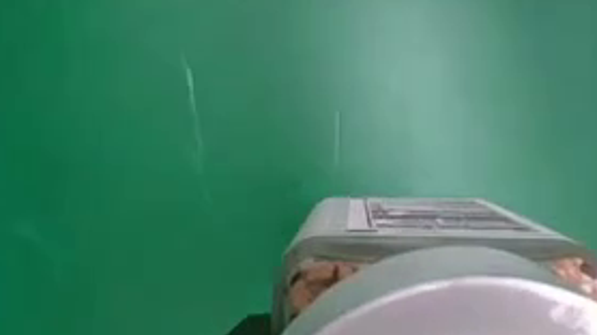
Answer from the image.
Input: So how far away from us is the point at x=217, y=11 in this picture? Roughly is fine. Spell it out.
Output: Two hundred millimetres
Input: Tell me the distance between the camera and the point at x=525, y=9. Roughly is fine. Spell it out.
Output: One hundred ninety-nine millimetres
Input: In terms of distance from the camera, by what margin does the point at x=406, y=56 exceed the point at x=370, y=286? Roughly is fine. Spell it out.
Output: One hundred thirty millimetres
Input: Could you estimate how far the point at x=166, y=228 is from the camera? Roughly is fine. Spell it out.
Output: One hundred ninety-nine millimetres
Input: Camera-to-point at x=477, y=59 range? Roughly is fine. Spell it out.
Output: One hundred ninety-nine millimetres
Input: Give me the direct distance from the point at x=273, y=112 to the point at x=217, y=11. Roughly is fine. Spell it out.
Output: Thirty-one millimetres
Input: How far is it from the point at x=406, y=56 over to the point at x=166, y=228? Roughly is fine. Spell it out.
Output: Eighty-three millimetres
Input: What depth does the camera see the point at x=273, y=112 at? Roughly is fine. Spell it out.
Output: One hundred ninety-nine millimetres
